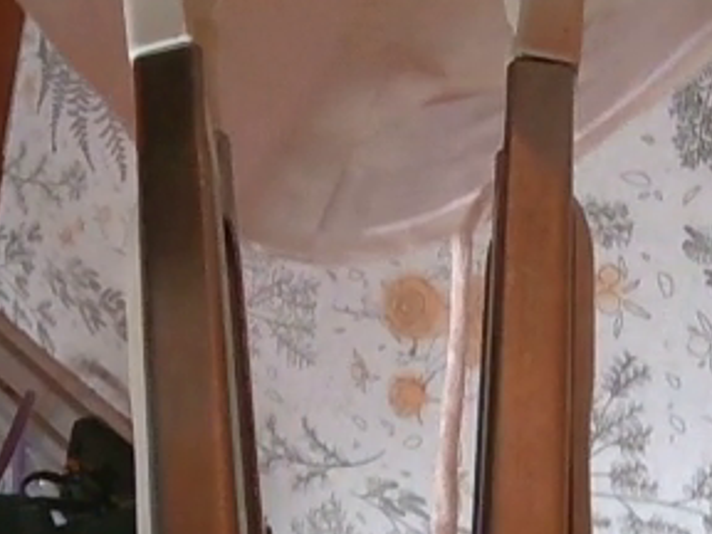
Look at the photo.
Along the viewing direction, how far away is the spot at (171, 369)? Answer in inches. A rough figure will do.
3 in
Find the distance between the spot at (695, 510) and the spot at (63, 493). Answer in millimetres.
386 mm
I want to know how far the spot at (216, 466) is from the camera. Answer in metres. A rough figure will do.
0.08 m
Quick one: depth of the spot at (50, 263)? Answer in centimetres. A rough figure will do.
60 cm
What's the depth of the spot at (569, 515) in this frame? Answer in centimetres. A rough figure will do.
8 cm
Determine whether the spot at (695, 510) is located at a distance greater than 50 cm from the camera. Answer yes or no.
no
